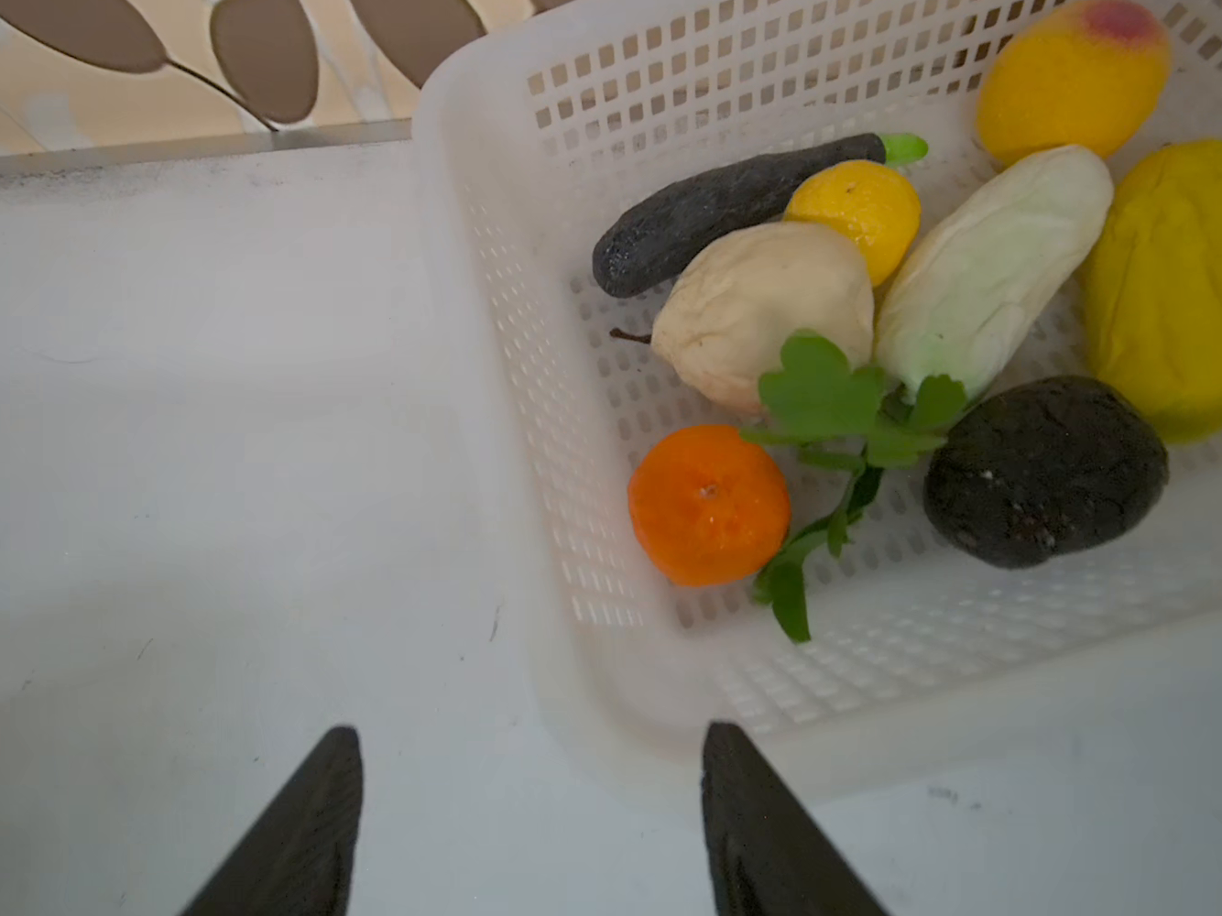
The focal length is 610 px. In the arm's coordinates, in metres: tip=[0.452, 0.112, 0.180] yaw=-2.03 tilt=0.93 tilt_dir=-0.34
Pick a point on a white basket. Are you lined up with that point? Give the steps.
White basket: pixel (486, 161)
Going straight down, the gripper lands at: (568, 749)
Gap right in the image: about -0.031 m
Gap up in the image: about 0.213 m
Image right, in the arm's axes = (cos(yaw), sin(yaw)) = (cos(-2.03), sin(-2.03)) = (-0.443, -0.896)
Image up, in the arm's axes = (-sin(yaw), cos(yaw)) = (0.896, -0.443)
Move = gap right * image right + gap up * image up = -0.031 * (-0.443, -0.896) + 0.213 * (0.896, -0.443) = (0.205, -0.067) m
Target = tip + move = (0.452, 0.112) + (0.205, -0.067) = (0.657, 0.045) m
Distance to move = sqrt(0.205^2 + (-0.067)^2) = 0.216 m
Lined up (within 0.02 m)? 0.216 >= 0.02, so no
